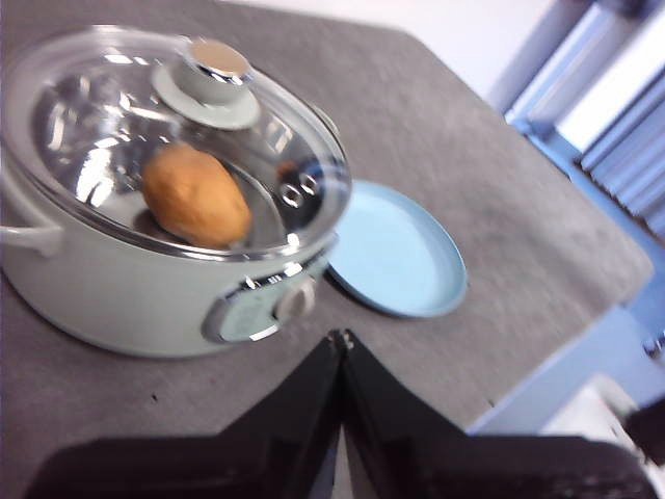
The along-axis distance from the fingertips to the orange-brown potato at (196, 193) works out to 22.4 centimeters.
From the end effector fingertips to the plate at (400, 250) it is 44.3 centimeters.
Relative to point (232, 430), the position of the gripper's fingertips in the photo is higher.
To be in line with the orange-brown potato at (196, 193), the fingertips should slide 10.5 centimeters to the left.
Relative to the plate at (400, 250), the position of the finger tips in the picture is lower.
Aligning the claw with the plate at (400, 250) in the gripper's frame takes 7.3 centimeters to the right and 12.7 centimeters down.
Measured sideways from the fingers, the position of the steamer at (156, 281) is 10.4 centimeters to the left.
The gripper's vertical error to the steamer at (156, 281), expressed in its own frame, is 3.9 centimeters down.
